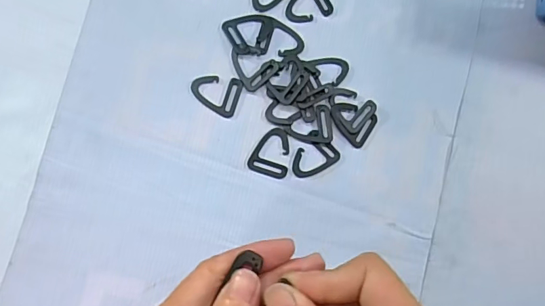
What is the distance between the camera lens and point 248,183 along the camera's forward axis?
16.46 inches

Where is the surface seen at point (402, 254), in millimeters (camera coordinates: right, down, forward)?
(119, 94, 428)

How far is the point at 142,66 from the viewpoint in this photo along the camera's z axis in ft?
1.378

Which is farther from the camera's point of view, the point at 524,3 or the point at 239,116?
the point at 524,3

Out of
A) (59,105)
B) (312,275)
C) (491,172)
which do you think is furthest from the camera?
(491,172)

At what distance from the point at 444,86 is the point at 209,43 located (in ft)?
0.744

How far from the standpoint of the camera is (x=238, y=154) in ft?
1.377

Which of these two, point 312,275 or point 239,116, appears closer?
point 312,275

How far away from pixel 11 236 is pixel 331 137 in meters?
0.289

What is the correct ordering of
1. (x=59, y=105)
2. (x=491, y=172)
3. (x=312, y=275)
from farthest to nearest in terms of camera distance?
1. (x=491, y=172)
2. (x=59, y=105)
3. (x=312, y=275)

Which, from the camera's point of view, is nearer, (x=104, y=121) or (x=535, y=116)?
(x=104, y=121)

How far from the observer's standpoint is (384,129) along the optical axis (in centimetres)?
43.8

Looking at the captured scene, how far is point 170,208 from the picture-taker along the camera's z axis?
40.8 cm

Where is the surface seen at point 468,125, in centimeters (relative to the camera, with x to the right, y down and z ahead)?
(18.9, -2.6, 44.9)

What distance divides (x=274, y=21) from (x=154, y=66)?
0.118 metres

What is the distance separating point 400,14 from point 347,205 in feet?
0.629

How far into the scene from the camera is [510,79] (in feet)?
1.536

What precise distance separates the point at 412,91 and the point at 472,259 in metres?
0.167

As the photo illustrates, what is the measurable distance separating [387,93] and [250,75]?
130mm

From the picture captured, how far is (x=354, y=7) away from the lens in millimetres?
448

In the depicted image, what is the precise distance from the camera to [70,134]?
0.406 m

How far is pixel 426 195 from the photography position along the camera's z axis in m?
0.436

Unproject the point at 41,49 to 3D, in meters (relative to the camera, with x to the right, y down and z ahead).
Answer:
(-0.203, -0.091, 0.410)
